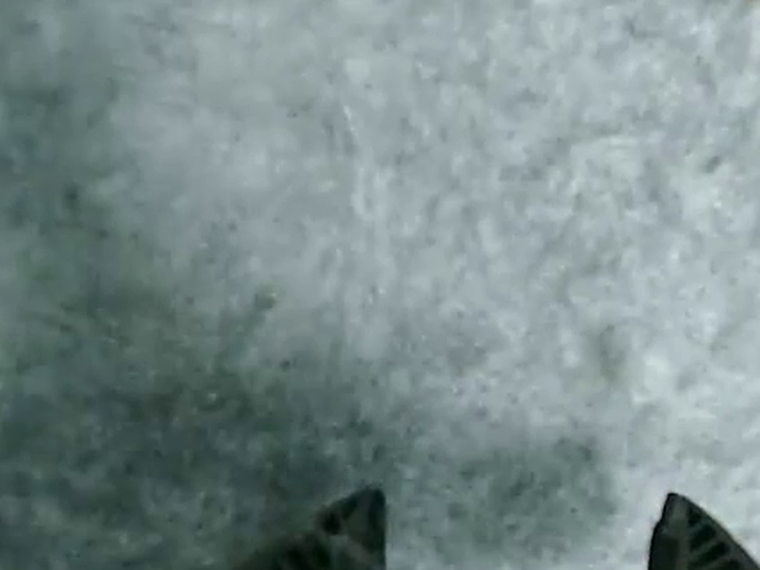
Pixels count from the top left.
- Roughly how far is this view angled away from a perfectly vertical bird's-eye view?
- 13 degrees.
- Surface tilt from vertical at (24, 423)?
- 90 degrees.
